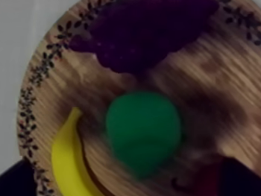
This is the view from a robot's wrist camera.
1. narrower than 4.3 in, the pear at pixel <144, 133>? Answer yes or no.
yes
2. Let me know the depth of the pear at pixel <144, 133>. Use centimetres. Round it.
22
